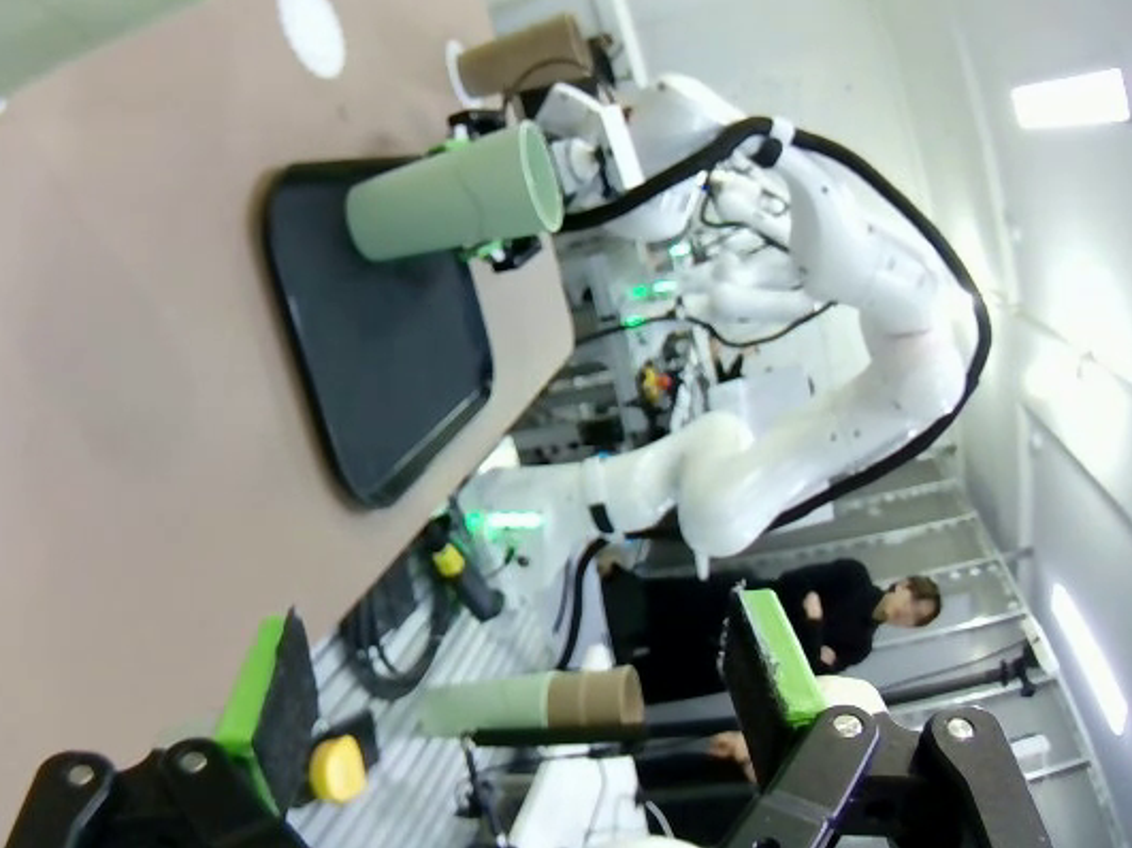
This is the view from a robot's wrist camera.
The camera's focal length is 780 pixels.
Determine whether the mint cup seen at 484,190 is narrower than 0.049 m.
no

